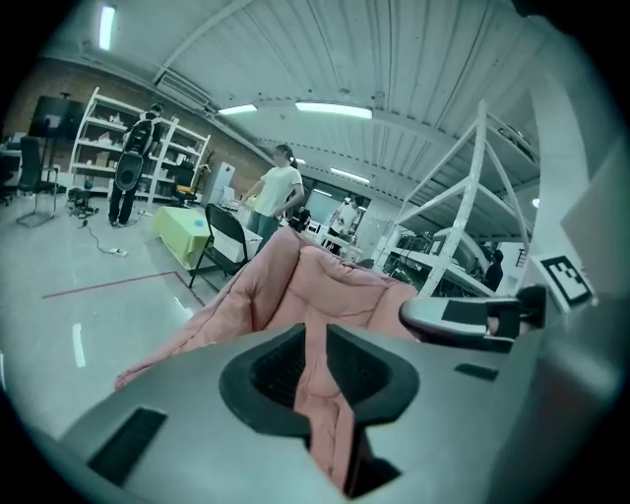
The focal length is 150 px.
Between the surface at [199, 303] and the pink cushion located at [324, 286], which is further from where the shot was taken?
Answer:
The surface at [199, 303]
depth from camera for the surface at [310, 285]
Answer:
~53.6 centimetres
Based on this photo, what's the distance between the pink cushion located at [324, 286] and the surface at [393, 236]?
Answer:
~173.1 centimetres
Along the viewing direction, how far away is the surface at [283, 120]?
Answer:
~282.7 centimetres
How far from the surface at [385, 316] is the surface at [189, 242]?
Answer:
~149.5 centimetres
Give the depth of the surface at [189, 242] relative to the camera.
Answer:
~107.0 centimetres
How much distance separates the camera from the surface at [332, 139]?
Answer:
~305.2 centimetres
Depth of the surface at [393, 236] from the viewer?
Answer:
~188.0 centimetres
